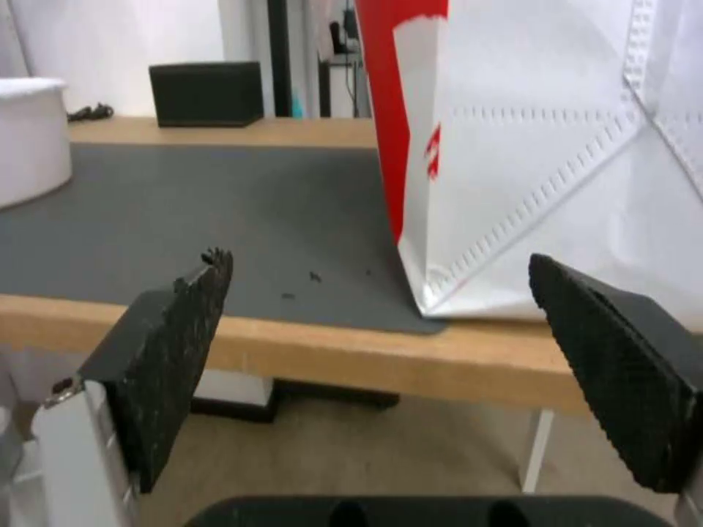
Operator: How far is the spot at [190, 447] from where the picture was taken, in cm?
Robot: roughly 120.0 cm
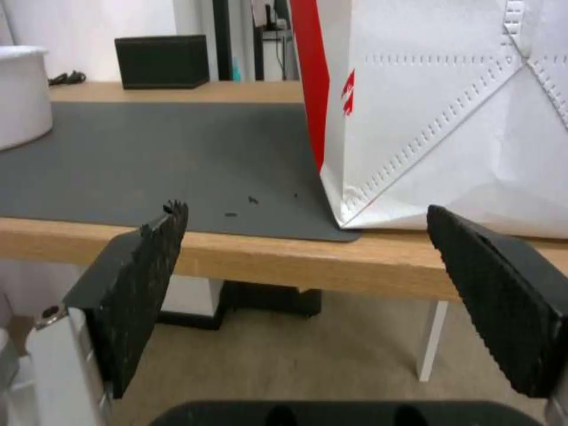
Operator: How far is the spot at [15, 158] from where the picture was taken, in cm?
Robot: roughly 41.6 cm
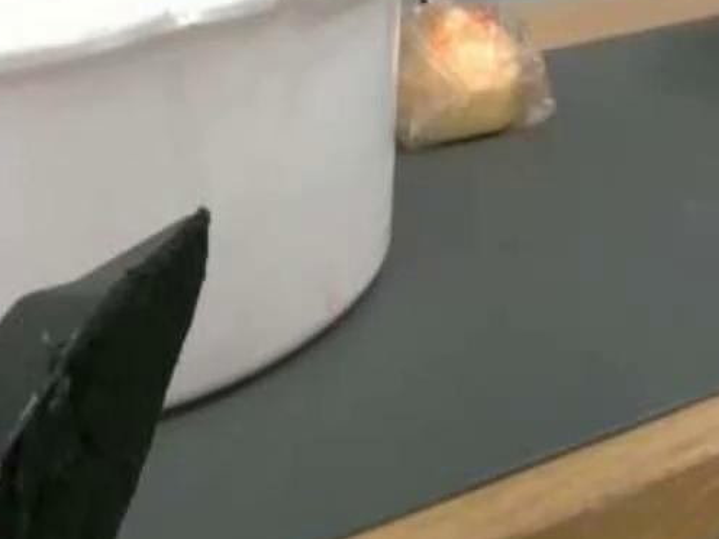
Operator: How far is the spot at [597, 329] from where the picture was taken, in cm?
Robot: roughly 24.2 cm
